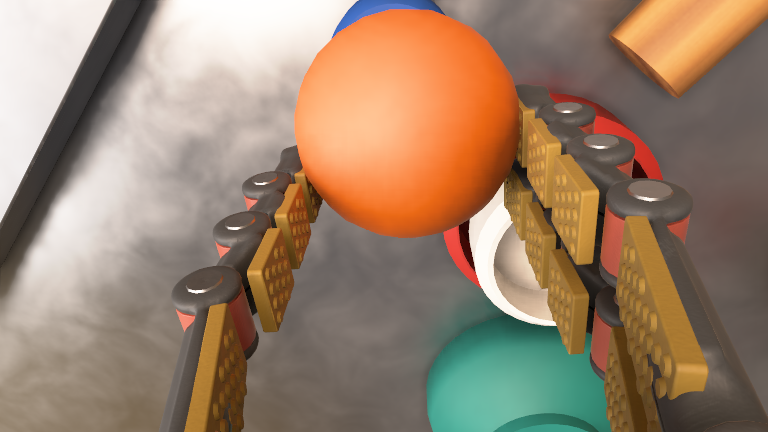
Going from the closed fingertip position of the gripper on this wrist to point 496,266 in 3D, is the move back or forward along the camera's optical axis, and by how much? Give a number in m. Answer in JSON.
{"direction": "forward", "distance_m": 0.178}

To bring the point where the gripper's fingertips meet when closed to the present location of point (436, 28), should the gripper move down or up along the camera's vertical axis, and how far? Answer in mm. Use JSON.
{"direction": "up", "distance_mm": 39}

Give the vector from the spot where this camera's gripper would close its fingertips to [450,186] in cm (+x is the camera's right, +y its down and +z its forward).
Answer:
(0.8, 0.3, -3.0)

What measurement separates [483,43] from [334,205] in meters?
0.062

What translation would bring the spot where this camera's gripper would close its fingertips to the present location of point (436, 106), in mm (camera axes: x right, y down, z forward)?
(4, -16, -37)

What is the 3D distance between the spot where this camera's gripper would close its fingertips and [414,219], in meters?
0.026

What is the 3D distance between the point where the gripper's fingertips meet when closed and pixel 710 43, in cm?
21.3

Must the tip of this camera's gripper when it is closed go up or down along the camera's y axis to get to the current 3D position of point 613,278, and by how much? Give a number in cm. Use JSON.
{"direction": "down", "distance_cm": 2.4}

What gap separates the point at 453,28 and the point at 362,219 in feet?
0.191

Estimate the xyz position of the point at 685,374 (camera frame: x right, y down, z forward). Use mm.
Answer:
(37, 19, 63)

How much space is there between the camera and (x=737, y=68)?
33.7cm

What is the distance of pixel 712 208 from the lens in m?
0.386

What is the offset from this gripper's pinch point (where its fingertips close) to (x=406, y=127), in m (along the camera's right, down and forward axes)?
(-0.004, -0.011, -0.038)

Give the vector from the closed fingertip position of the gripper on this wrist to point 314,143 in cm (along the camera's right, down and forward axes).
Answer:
(-2.9, -0.9, -2.4)

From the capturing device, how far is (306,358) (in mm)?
472

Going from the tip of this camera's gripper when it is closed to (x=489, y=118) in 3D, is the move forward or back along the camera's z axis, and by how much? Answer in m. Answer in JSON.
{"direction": "back", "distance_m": 0.031}

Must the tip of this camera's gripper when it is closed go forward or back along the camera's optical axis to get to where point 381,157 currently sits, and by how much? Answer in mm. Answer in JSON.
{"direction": "back", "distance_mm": 35}

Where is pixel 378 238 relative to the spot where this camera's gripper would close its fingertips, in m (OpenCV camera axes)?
(-0.014, 0.029, 0.240)

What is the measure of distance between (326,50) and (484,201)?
6.2cm

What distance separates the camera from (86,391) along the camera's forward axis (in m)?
0.502
